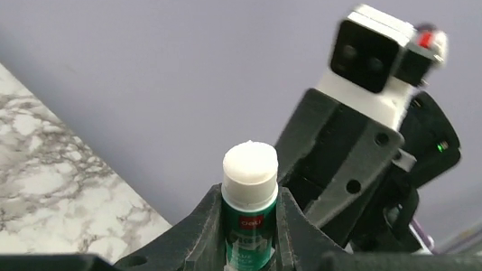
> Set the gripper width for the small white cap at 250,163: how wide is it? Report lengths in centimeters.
1.7 cm
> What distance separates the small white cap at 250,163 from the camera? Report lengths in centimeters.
11.2 cm
